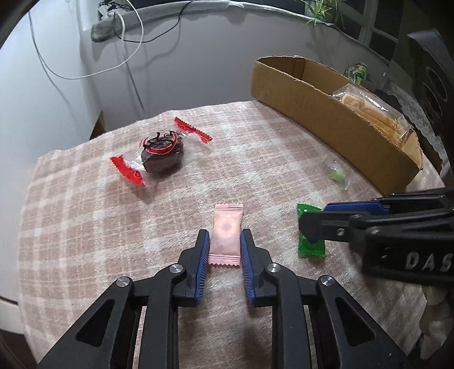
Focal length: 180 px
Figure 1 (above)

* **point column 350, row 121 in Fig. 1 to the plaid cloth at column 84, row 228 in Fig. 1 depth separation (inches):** 1.1
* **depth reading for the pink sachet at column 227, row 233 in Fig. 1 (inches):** 4.8
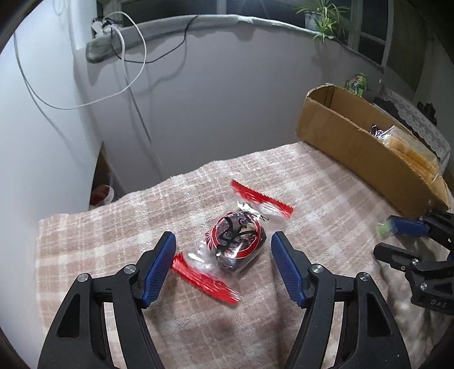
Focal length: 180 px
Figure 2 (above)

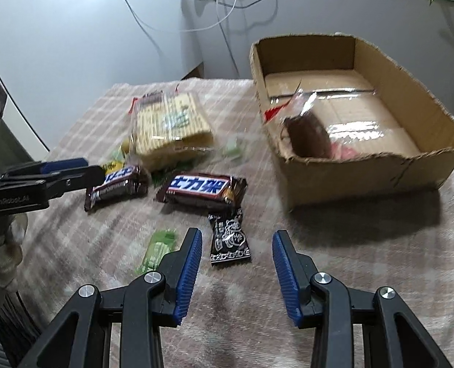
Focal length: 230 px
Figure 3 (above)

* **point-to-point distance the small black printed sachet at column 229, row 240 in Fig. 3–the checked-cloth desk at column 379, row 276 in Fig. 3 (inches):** 4.5
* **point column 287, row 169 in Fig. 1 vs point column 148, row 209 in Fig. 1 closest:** point column 148, row 209 in Fig. 1
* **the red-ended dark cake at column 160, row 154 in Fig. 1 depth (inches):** 5.3
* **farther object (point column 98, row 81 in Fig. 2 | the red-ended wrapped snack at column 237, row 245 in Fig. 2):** point column 98, row 81 in Fig. 2
